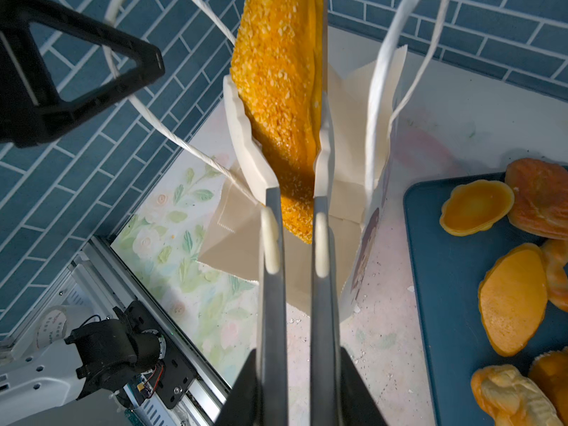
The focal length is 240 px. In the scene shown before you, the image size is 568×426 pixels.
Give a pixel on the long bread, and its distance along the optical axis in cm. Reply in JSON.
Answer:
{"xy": [280, 92], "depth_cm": 12.4}

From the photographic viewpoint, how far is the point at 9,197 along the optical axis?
46.4cm

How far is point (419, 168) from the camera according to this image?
1.420 ft

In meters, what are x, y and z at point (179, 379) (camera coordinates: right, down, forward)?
(-0.185, 0.279, 0.427)

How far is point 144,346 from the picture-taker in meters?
0.414

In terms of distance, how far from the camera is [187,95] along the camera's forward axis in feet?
2.043

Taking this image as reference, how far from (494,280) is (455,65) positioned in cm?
39.0

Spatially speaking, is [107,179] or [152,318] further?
[107,179]

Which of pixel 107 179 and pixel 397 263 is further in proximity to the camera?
pixel 107 179

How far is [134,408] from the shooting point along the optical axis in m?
0.443

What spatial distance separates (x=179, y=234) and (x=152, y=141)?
9.27 inches

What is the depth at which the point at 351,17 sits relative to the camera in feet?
1.849

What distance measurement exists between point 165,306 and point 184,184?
25.6 cm

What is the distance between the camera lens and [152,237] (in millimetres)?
558

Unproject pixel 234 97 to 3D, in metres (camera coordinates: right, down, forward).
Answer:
(-0.026, -0.058, 0.133)

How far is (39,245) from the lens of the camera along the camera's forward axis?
0.534 metres

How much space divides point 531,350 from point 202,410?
1.699 ft

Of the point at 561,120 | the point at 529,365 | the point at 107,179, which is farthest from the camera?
the point at 107,179
